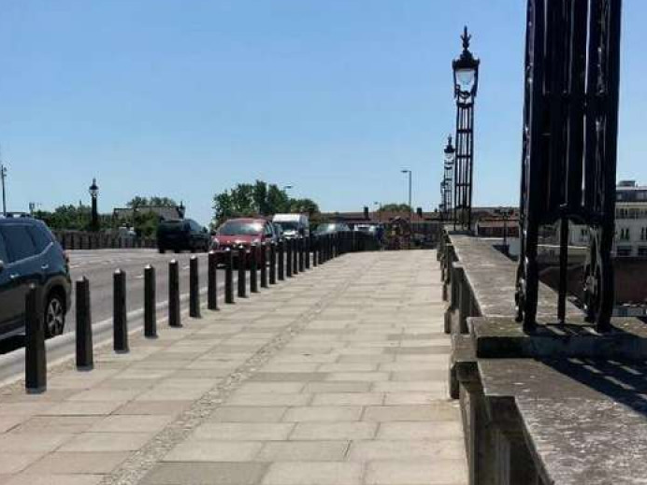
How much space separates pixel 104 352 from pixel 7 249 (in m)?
1.74

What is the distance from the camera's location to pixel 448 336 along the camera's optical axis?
33.4ft

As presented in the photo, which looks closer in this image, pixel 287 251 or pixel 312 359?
pixel 312 359

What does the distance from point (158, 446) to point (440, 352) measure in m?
4.28

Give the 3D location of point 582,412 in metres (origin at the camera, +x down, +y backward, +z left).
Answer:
(0.46, -2.28, -0.69)

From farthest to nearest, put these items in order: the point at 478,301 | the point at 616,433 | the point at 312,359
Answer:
the point at 312,359 → the point at 478,301 → the point at 616,433

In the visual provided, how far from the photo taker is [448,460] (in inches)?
197

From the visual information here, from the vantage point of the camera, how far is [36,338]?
23.0 feet

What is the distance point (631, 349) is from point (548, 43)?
1.46 m

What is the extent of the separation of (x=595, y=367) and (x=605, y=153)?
1.11 m

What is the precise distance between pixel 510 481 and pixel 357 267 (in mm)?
22834

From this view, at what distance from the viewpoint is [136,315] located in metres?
12.3

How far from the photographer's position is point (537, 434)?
6.75ft

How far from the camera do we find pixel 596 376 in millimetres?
2882

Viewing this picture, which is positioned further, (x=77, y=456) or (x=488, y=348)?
(x=77, y=456)

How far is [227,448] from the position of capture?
5256 millimetres

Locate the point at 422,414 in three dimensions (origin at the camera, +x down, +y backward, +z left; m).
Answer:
(1.26, -6.16, -0.72)

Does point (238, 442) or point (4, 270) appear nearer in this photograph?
point (238, 442)

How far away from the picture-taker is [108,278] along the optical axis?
20547mm

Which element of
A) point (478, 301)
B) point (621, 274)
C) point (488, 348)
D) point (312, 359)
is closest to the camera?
point (488, 348)

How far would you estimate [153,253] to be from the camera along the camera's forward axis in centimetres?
3591

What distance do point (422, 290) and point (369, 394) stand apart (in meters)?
10.3

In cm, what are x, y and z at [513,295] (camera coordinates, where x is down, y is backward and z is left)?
(31, -494, -111)
